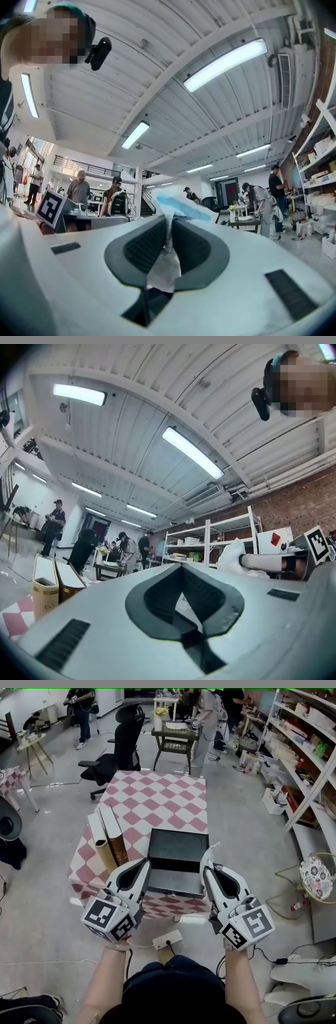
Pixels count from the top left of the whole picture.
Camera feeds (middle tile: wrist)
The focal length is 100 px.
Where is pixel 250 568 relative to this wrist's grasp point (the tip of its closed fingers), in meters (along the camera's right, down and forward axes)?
(0.112, 0.046, 0.013)

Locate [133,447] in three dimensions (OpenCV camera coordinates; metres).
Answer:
(-0.795, -1.408, 1.941)

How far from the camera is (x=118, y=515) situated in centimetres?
535.1

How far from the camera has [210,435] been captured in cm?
128.3

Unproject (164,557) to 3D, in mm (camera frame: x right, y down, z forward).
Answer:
(-135, 1612, 3396)

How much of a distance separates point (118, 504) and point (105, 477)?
1783 mm

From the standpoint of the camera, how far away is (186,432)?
56.51 inches

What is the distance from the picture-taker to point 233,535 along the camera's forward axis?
7.071 feet

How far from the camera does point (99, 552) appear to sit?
1742mm

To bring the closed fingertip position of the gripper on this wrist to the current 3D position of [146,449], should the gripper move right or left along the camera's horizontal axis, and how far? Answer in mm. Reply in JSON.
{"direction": "left", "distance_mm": 537}

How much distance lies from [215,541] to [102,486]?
4412 millimetres

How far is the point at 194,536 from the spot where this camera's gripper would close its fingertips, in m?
3.405

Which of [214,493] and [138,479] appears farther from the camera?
[138,479]

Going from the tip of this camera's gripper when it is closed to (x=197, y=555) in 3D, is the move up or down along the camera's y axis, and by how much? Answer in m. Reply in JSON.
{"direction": "down", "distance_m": 1.166}

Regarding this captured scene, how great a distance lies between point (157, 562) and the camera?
441.0cm

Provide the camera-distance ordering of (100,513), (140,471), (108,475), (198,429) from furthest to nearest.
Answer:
(100,513), (108,475), (140,471), (198,429)

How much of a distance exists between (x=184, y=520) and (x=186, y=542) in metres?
1.656

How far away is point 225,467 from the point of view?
6.055 feet

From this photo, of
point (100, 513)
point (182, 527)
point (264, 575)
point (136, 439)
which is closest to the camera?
point (264, 575)

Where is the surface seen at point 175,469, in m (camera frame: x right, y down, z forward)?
(0.150, -1.038, 2.308)

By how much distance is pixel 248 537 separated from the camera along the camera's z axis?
5.952 ft

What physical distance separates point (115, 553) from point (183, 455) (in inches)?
186.38

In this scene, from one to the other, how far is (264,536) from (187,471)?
2110 mm

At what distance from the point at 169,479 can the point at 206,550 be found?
6.821 feet

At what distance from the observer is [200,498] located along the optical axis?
2.688 metres

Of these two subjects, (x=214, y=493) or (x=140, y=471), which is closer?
(x=214, y=493)

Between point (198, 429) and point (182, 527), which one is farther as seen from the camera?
point (182, 527)
